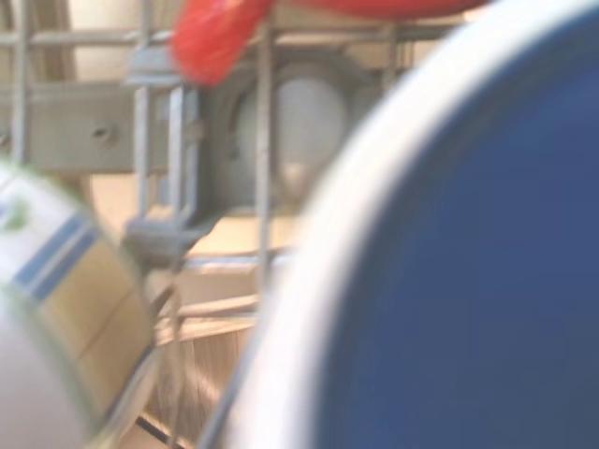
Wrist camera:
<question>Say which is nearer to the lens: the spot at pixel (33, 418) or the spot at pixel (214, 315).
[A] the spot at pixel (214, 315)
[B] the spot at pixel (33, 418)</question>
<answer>[B] the spot at pixel (33, 418)</answer>
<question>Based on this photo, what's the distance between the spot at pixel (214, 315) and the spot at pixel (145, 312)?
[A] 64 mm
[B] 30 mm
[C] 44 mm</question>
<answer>[A] 64 mm</answer>
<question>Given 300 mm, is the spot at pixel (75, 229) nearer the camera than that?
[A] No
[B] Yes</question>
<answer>[B] Yes</answer>
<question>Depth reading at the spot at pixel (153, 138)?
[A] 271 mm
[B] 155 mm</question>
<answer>[B] 155 mm</answer>
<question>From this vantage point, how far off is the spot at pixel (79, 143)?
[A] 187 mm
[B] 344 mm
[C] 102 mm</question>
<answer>[A] 187 mm</answer>
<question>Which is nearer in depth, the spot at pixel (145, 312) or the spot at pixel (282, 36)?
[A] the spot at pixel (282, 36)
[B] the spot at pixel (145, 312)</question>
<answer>[B] the spot at pixel (145, 312)</answer>
